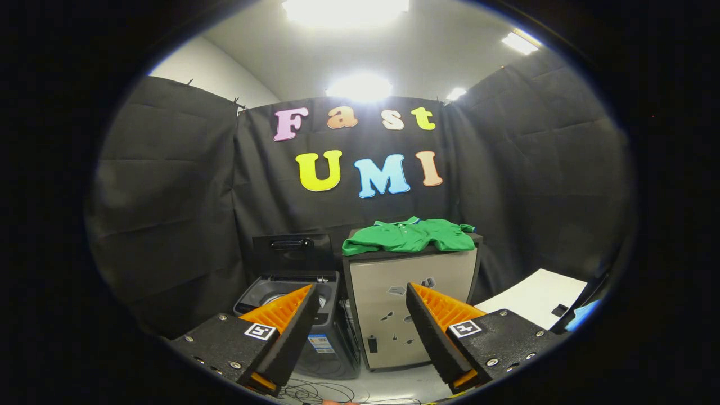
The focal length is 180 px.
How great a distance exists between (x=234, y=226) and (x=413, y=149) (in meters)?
1.380

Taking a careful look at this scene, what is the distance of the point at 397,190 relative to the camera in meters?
1.232

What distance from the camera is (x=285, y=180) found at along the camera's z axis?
1.136m

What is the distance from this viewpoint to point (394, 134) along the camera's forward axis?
4.147 feet

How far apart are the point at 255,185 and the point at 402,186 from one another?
0.982 m

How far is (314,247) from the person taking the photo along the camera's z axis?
0.700 meters

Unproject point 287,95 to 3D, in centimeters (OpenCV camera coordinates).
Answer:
(-113.4, -193.9, 204.7)

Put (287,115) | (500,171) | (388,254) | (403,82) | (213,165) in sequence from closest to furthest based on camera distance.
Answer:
1. (388,254)
2. (213,165)
3. (500,171)
4. (287,115)
5. (403,82)

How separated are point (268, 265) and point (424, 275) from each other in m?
0.636

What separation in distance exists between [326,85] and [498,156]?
248.9cm

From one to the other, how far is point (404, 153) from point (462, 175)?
481 millimetres

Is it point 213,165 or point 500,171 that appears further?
point 500,171

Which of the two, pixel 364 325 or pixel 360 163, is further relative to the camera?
pixel 360 163

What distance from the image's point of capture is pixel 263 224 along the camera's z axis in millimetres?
1066

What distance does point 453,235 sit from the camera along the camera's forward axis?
0.475 meters

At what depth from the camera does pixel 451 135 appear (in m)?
1.283

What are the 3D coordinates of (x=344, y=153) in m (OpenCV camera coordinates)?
(-0.139, -0.452, 1.235)

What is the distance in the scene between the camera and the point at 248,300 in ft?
1.691

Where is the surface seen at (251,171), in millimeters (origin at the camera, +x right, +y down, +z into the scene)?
(-737, -290, 1016)

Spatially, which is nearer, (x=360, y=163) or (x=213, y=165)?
(x=213, y=165)

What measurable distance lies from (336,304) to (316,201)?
0.795 metres

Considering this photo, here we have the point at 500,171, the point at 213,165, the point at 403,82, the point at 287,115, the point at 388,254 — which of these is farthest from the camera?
the point at 403,82

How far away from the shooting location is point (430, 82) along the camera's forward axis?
206.7 centimetres
